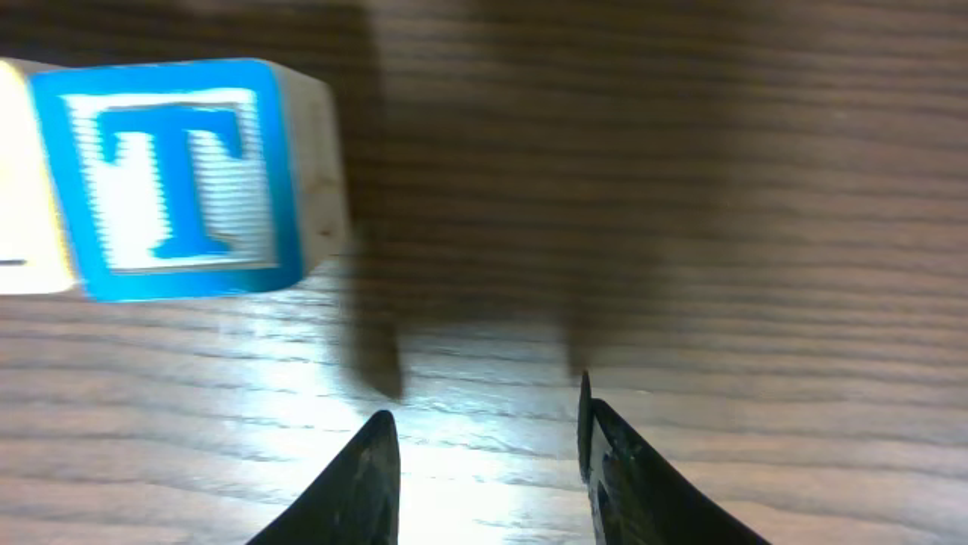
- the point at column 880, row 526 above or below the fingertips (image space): below
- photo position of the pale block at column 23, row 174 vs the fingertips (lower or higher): higher
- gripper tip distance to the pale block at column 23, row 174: 3 in
